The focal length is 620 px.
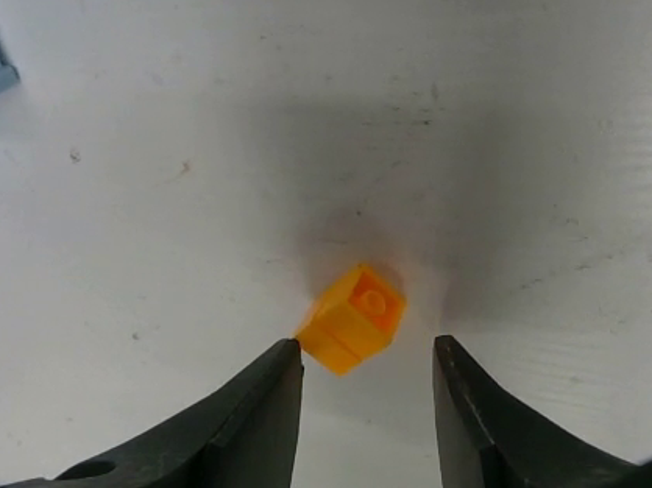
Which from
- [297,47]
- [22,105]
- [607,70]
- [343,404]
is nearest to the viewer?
[607,70]

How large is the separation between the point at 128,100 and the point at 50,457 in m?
0.20

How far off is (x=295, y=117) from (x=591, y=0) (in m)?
0.06

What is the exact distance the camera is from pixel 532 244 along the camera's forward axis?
13.0 cm

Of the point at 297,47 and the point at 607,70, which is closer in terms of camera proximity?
the point at 607,70

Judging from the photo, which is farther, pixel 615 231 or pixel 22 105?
pixel 22 105

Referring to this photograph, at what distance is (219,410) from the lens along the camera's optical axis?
9.8cm

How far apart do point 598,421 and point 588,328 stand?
33mm

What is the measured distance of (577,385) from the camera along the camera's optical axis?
0.486 feet

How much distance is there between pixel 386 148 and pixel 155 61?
5.4cm

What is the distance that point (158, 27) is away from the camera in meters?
0.13

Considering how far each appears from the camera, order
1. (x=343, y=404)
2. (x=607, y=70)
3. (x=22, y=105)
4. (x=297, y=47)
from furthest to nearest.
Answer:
(x=343, y=404)
(x=22, y=105)
(x=297, y=47)
(x=607, y=70)

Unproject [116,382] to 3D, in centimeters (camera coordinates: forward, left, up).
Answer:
(22.4, 7.4, -4.9)

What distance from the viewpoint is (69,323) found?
0.21 metres

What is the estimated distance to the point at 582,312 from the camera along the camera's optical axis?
135 mm

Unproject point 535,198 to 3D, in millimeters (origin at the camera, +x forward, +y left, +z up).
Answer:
(124, -43, 9)

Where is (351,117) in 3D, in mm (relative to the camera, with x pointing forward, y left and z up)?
(129, -6, 26)

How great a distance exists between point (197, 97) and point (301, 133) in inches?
0.98

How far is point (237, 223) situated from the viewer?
158mm

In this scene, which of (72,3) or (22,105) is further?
(22,105)

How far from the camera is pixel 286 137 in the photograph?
0.452 feet

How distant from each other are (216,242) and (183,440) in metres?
0.08

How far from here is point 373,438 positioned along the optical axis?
0.19 m
